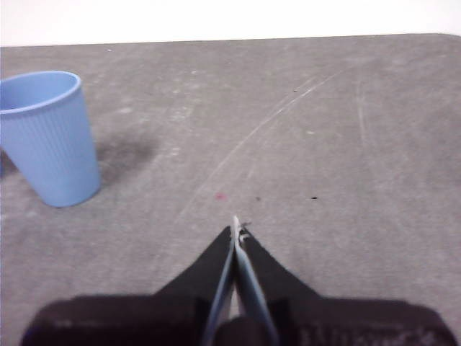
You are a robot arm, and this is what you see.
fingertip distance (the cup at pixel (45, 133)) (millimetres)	200
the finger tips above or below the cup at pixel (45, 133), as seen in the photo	below
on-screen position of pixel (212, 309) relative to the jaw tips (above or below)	below
